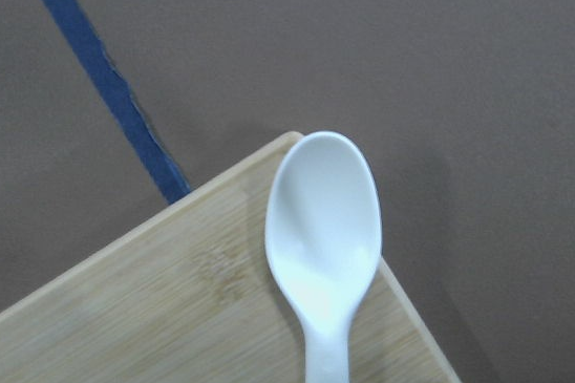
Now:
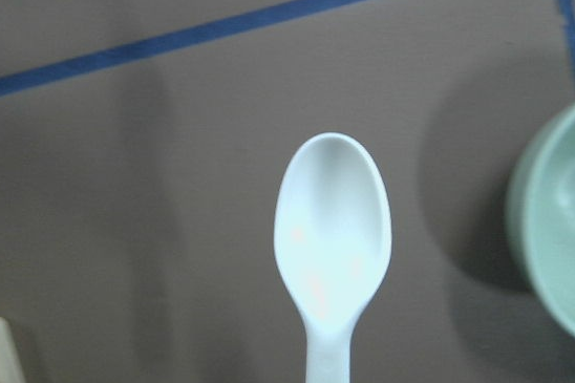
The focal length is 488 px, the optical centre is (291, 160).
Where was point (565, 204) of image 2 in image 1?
out of view
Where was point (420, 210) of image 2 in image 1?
out of view
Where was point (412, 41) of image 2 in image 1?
out of view
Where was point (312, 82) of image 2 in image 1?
out of view
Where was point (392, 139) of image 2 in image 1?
out of view
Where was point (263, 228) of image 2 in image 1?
out of view
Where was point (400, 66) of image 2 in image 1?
out of view
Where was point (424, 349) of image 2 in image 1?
out of view
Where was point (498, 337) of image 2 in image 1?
out of view
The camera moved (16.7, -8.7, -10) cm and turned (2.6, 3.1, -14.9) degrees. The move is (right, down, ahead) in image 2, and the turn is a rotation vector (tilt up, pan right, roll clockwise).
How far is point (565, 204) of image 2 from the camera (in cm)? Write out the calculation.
Match in image 1: out of view, so can't triangulate
Depth by eye ≈ 27.4 cm
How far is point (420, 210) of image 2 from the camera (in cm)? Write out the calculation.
Match in image 1: out of view, so can't triangulate
Depth by eye ≈ 27.5 cm
